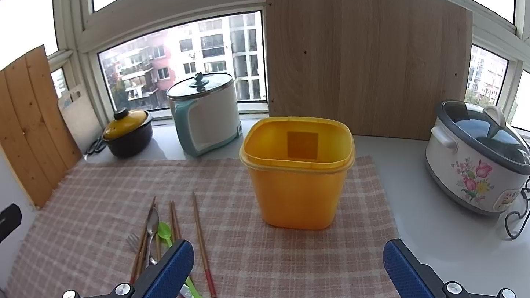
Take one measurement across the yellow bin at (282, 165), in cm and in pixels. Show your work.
Real span ≈ 17.0 cm
Edges: (291, 227), (300, 117)
Apparent span = √((300 − 291)² + (227 − 117)²) = 110 px
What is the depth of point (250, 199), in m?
0.40
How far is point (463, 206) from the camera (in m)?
0.37
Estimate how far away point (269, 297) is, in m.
0.27
